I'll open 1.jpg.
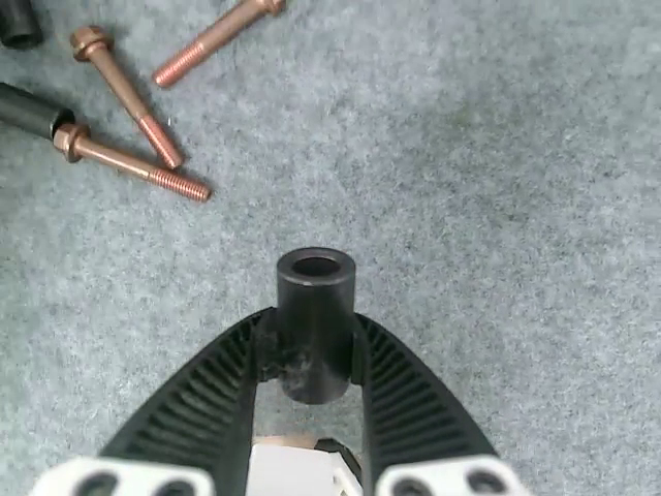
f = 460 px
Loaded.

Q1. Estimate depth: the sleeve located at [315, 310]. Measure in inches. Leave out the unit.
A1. 4.5

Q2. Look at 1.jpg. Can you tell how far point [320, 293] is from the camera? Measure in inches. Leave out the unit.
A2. 4.4

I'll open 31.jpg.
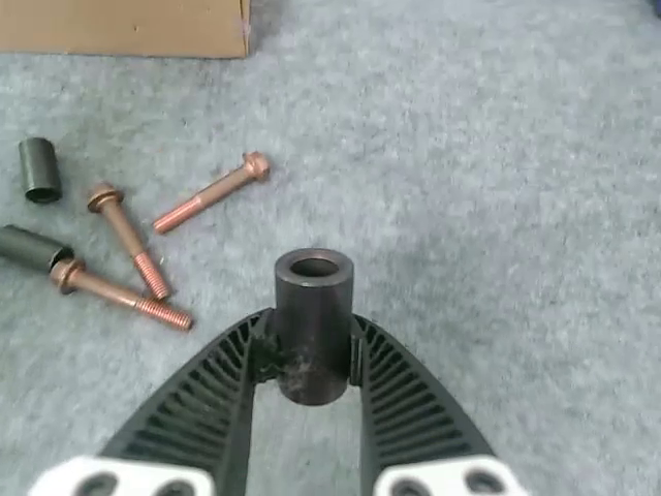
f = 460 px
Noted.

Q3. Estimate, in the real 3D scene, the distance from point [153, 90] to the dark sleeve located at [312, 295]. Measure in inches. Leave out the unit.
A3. 10.0

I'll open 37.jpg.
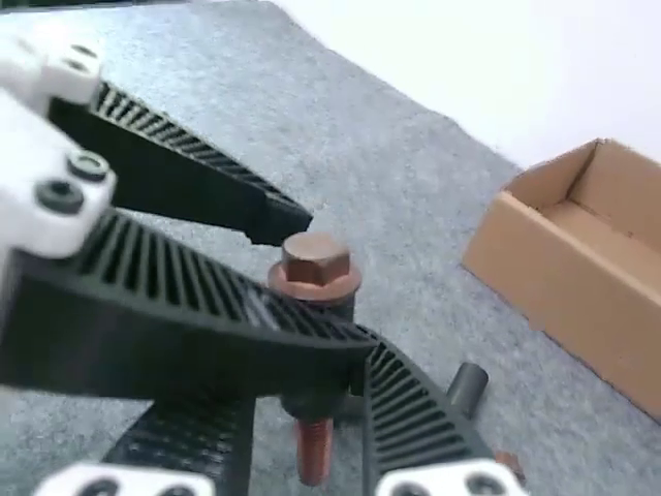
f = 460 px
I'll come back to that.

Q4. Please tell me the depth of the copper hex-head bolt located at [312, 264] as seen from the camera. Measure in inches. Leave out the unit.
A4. 4.1

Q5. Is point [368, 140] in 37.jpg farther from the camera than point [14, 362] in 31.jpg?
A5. Yes.

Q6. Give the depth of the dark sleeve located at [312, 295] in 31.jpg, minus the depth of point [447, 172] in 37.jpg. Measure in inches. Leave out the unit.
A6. -13.1

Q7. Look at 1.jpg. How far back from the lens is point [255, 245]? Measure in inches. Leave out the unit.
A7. 9.8

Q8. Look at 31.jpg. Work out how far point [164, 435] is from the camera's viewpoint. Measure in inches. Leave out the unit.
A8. 3.3

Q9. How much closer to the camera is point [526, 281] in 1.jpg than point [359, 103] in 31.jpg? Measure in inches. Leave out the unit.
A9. 2.6

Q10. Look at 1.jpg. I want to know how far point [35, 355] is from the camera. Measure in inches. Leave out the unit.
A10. 9.8

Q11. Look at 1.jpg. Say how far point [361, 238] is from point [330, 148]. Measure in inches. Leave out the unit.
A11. 2.0

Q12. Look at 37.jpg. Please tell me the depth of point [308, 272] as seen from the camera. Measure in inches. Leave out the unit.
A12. 4.2

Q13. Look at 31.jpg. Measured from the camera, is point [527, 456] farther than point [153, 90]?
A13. No.

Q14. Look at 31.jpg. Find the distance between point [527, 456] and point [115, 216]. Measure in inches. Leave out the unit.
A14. 10.2

